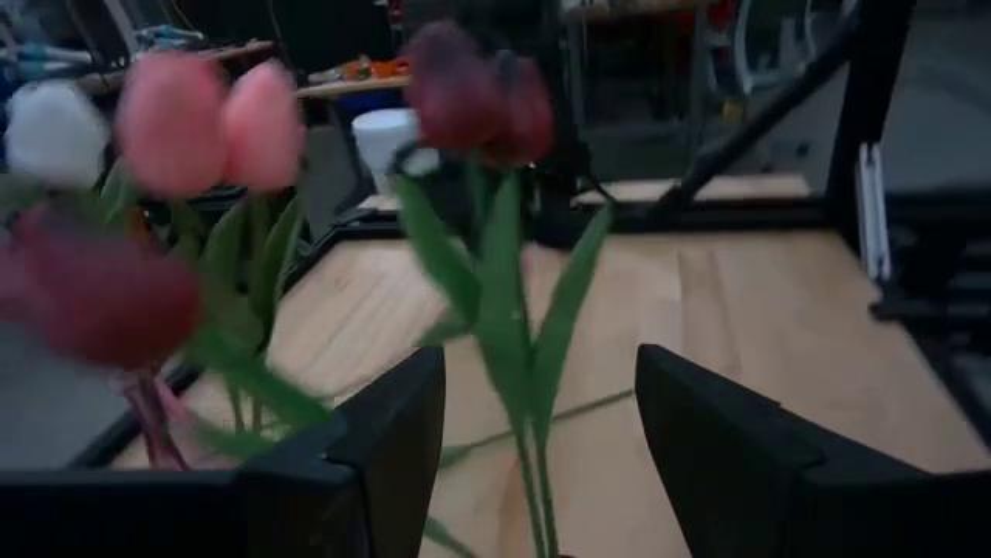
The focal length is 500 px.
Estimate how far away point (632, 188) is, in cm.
80.1
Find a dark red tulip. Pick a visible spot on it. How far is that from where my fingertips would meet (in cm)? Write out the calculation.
Where the fingertips would meet: pixel (545, 371), depth ≈ 11.0 cm
Dark red tulip: pixel (452, 92), depth ≈ 16.9 cm
Ahead = object depth − fingertip depth = 16.9 − 11.0 = 5.9 cm
Right of the fingertips ≈ -2.6 cm
Down from the fingertips ≈ -8.4 cm
Straight-line distance = √(ahead² + right² + down²) = √(5.9² + (-2.6)² + (-8.4)²) = 10.6 cm
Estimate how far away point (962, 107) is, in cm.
294.0
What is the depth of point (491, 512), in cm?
37.7
